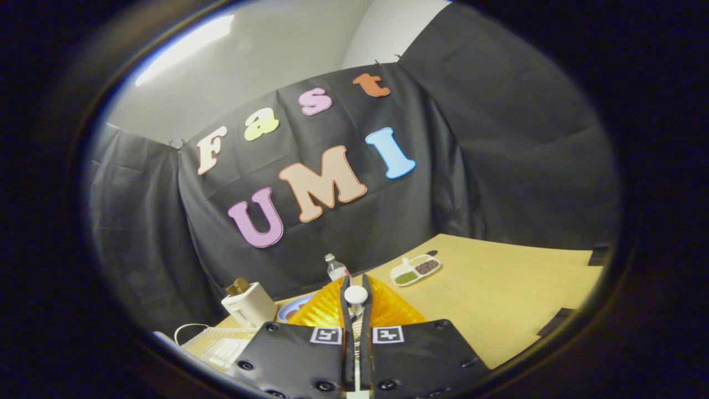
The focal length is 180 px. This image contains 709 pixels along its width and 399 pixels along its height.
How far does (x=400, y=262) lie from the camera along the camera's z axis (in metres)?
0.657

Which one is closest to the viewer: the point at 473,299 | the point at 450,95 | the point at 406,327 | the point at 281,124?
the point at 406,327

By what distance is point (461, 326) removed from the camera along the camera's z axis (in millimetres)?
217

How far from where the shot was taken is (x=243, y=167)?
2.741 ft

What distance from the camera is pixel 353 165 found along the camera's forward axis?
0.858 metres

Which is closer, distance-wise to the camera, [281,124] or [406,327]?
[406,327]

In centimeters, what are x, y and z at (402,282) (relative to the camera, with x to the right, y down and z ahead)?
(12.4, 25.0, 47.2)

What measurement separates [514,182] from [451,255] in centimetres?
50.5

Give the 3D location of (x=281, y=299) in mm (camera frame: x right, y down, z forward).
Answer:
(-448, 607, 837)

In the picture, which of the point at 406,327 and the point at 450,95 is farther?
the point at 450,95

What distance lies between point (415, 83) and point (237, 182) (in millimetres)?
1209

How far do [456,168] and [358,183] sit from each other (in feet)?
1.651

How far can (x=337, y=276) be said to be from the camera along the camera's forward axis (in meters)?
0.487

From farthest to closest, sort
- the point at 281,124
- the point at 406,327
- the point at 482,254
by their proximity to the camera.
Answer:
1. the point at 281,124
2. the point at 482,254
3. the point at 406,327

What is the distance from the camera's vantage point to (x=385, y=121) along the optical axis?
2.818 ft

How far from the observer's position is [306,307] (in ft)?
0.293

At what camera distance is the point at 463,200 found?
78.0 centimetres

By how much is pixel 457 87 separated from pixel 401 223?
847 mm

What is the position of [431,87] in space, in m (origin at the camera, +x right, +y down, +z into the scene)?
(0.400, -0.761, 0.739)

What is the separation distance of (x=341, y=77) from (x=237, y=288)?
1386 millimetres

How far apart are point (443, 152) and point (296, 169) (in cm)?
74.5

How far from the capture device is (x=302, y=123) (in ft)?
2.828

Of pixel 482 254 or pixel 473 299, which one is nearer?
pixel 473 299
